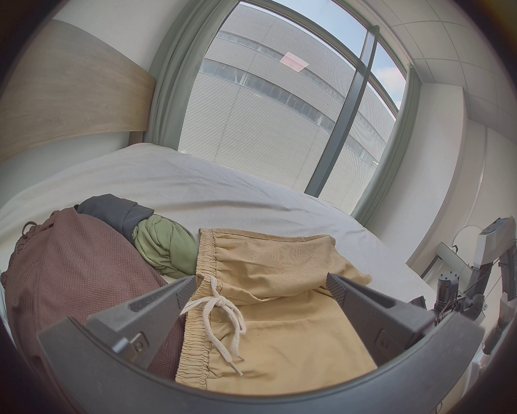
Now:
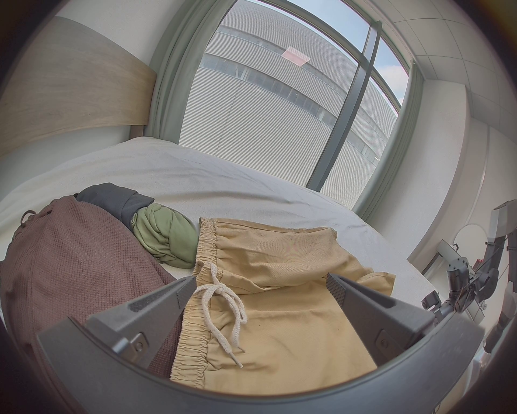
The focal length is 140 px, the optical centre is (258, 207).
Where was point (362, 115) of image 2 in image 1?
[360, 120]
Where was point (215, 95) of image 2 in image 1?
[214, 101]
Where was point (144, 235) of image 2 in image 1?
[145, 248]
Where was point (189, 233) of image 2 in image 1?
[189, 245]
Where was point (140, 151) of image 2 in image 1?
[139, 157]
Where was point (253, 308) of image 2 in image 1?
[252, 319]
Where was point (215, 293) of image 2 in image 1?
[215, 306]
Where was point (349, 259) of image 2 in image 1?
[346, 268]
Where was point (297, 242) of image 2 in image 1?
[295, 252]
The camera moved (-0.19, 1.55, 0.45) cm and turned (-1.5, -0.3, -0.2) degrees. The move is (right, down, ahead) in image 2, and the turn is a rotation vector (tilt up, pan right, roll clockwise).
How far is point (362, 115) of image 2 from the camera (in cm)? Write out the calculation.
Match in image 1: (360, 120)
Lens distortion: too large to triangulate
Depth by eye ~ 111.5 cm
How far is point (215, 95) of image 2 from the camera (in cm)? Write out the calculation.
Match in image 1: (214, 101)
Lens distortion: too large to triangulate
Depth by eye ~ 88.3 cm
